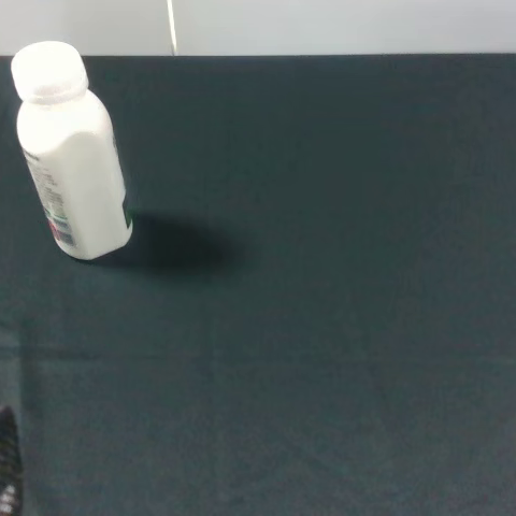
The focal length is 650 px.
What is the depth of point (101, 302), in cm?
45.7
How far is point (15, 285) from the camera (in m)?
0.468
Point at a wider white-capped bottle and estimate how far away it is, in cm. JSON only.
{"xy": [65, 124], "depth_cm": 39.7}
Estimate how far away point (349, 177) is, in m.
0.547
